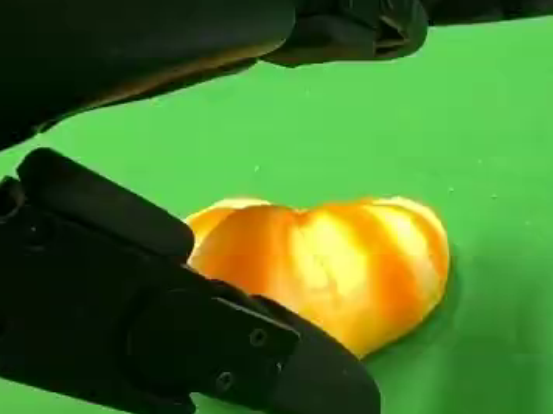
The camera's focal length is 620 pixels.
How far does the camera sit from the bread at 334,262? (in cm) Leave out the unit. 18
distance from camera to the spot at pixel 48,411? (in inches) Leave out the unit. 9
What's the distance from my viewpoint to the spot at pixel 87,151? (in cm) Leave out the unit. 45
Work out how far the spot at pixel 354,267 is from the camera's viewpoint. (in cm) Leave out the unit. 18
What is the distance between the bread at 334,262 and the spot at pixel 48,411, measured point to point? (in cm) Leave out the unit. 12
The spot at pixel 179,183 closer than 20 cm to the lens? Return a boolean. False
